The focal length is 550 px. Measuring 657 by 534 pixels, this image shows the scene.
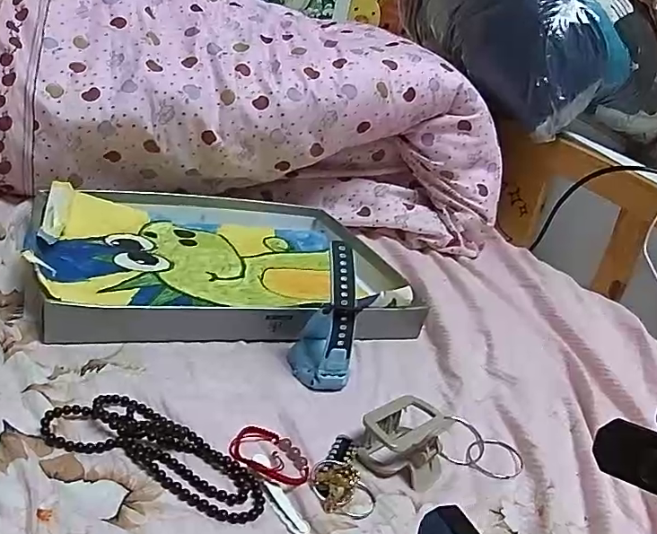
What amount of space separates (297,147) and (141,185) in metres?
0.19

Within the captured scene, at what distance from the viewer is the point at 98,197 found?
558mm

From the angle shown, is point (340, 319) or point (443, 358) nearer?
point (340, 319)

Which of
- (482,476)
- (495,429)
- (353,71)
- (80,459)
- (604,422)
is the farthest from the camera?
(353,71)

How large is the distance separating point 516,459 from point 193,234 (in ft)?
1.32

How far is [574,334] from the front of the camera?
58.7 cm

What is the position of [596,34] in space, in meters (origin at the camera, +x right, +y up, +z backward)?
(0.429, 0.360, -0.723)

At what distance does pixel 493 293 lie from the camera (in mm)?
652

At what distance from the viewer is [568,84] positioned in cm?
73.2

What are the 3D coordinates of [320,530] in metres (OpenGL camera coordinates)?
(0.001, -0.139, -0.272)

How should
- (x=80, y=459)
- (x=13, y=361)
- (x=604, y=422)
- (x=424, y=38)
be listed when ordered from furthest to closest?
(x=424, y=38), (x=604, y=422), (x=13, y=361), (x=80, y=459)

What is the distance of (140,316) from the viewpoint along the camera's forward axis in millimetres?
376

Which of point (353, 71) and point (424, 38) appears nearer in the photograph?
point (353, 71)

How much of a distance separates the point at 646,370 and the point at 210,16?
0.66m

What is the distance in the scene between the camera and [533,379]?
492 millimetres

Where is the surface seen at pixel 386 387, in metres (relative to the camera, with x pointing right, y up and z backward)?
(0.047, -0.092, -0.426)

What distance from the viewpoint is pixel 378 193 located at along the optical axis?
2.476ft

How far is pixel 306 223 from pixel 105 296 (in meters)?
0.31

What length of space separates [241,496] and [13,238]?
1.157 feet

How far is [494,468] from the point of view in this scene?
1.198ft

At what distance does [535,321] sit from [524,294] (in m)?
0.08

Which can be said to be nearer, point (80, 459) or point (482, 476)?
point (80, 459)

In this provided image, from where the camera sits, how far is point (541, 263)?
763mm
